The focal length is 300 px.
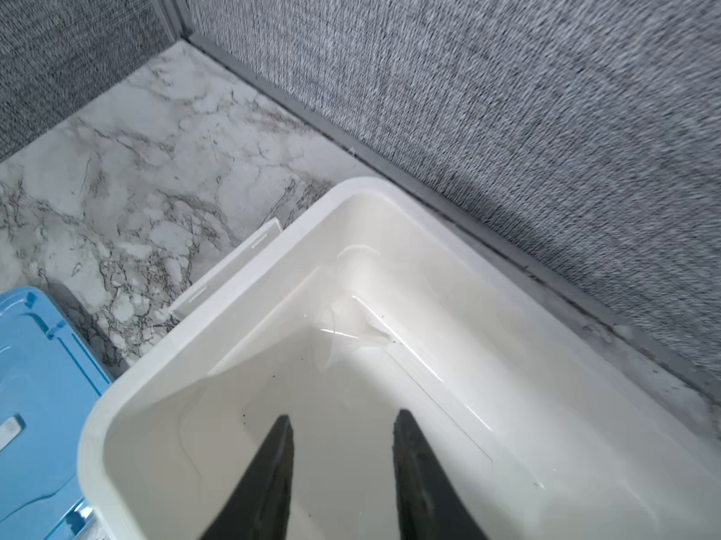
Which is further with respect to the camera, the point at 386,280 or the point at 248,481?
the point at 386,280

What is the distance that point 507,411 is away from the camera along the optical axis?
11.04 inches

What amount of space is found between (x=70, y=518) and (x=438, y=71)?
1.794ft

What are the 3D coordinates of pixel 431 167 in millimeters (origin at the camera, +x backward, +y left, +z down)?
(-429, -97, -136)

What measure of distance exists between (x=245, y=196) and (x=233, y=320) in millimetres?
255

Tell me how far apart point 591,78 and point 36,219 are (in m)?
0.624

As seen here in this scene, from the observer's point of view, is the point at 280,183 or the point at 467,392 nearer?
the point at 467,392

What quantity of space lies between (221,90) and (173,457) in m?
0.474

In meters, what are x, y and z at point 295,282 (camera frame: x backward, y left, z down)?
(-0.228, 0.050, 0.008)

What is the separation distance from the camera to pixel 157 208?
37.8cm

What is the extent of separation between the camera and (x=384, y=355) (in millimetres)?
345

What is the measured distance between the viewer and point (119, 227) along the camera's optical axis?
36.4 cm

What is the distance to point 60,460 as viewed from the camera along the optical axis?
10.85 inches

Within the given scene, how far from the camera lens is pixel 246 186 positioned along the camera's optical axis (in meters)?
0.402

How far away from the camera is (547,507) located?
309 millimetres

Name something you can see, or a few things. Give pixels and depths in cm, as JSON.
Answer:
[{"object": "white tub", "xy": [92, 421], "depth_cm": 14.9}]

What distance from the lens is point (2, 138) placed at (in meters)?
0.415

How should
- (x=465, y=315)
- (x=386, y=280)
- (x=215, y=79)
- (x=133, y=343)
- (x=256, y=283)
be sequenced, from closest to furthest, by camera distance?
1. (x=256, y=283)
2. (x=465, y=315)
3. (x=386, y=280)
4. (x=133, y=343)
5. (x=215, y=79)
